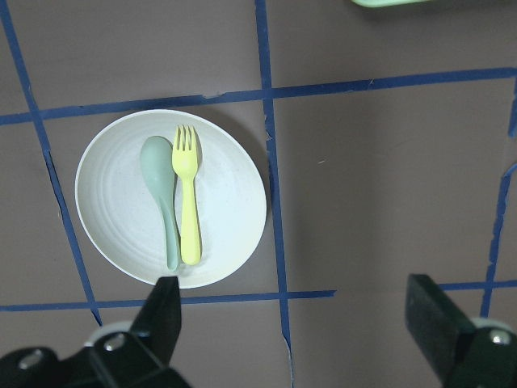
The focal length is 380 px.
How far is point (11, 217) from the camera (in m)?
0.434
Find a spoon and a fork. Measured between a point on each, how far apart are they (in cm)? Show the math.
Spoon: at (158, 174), depth: about 38.5 cm
Fork: at (186, 143), depth: about 37.8 cm
Difference in the image plane: about 4.2 cm
Depth difference = 38.5 - 37.8 = 0.7 cm
Straight-line distance = sqrt(difference in the image plane^2 + depth difference^2) = sqrt(4.2^2 + 0.7^2) = 4.3 cm
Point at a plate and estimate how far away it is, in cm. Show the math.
Location: (119, 213)
Edges: (75, 185), (266, 211)
Apparent size = sqrt((266 - 75)^2 + (211 - 185)^2) = 193 px
True size: about 19.7 cm
Distance = focal length * true size / apparent size = 380 * 19.7 / 193 = 38.8 cm
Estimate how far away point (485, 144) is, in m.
0.379
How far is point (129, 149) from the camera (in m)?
0.390
